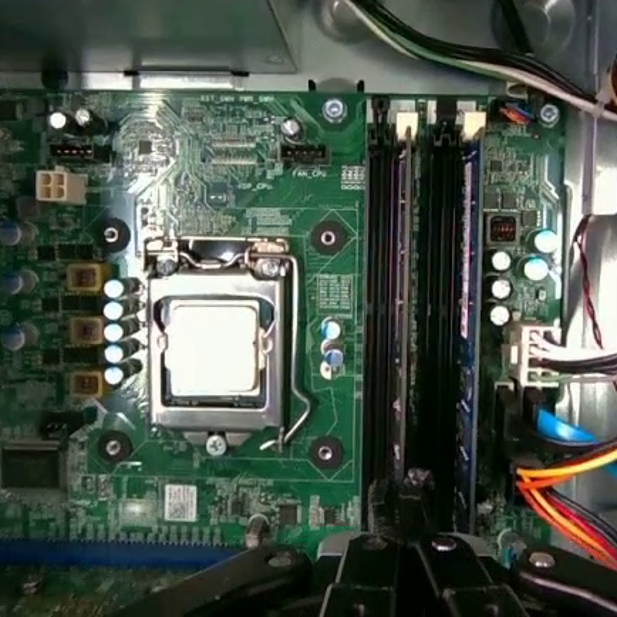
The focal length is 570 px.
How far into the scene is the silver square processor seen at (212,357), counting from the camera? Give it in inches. 7.5 inches.
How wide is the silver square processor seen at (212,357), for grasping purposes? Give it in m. 0.031 meters.
